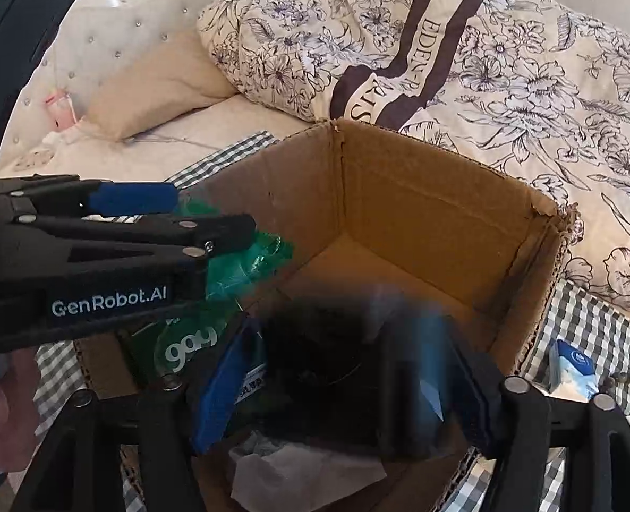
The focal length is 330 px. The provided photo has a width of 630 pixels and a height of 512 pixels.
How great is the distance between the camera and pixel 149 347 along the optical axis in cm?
20.7

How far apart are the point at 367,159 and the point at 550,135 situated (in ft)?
1.018

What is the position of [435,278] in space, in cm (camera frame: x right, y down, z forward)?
(11.8, 2.3, 30.8)

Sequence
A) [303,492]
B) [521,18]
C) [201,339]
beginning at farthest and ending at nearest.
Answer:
[521,18], [201,339], [303,492]

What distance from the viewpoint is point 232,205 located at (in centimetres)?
25.4

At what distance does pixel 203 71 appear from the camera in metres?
0.690

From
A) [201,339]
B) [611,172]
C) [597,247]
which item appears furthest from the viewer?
[611,172]

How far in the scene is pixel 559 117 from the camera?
0.378 m

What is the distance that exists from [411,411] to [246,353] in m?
0.053

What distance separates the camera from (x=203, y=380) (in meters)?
0.081

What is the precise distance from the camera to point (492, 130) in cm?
38.6

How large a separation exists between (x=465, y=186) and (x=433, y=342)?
0.591 feet

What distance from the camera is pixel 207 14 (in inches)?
25.34

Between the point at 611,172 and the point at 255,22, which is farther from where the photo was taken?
the point at 255,22

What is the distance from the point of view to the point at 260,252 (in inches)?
7.22

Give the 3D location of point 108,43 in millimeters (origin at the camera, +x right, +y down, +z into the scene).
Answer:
(-715, -681, 756)

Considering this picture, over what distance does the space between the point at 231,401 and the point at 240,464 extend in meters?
0.129

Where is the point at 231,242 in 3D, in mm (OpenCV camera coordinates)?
(-37, -6, 141)

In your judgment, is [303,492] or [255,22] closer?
[303,492]

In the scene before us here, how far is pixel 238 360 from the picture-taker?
0.096 meters

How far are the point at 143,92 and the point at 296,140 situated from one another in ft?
2.023

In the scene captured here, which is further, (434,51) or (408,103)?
(434,51)

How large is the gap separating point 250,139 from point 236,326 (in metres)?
0.490
